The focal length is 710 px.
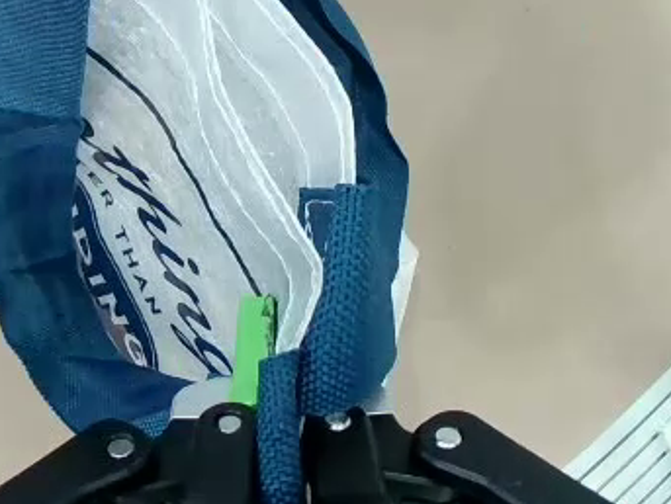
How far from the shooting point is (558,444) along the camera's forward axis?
459 millimetres

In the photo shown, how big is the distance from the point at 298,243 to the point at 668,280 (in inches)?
16.56

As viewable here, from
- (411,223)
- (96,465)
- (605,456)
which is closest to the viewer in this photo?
(96,465)

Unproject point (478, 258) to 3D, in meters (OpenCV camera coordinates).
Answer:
(0.086, 0.005, 0.424)

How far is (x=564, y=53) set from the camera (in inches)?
16.76

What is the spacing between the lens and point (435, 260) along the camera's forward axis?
1.365 feet

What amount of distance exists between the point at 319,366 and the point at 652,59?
42.4cm

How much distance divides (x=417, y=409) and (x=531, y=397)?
80 millimetres

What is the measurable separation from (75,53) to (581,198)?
1.255ft

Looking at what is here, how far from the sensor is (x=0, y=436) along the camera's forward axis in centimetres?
36.1

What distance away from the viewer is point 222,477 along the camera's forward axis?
0.10 metres

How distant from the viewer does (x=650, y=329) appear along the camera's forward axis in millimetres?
469

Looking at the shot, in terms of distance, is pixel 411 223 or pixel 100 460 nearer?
pixel 100 460

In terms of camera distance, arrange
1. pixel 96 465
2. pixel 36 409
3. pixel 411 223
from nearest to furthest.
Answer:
pixel 96 465, pixel 36 409, pixel 411 223

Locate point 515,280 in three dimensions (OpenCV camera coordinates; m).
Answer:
(0.112, 0.019, 0.433)

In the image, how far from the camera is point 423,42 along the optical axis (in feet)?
1.31

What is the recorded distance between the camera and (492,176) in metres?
0.42

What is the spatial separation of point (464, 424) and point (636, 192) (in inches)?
15.39

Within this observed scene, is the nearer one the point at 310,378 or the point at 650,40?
the point at 310,378

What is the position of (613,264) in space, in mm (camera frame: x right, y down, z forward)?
(187, 11, 453)

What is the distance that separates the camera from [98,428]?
10.6cm

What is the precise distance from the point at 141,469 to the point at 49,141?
0.236 feet
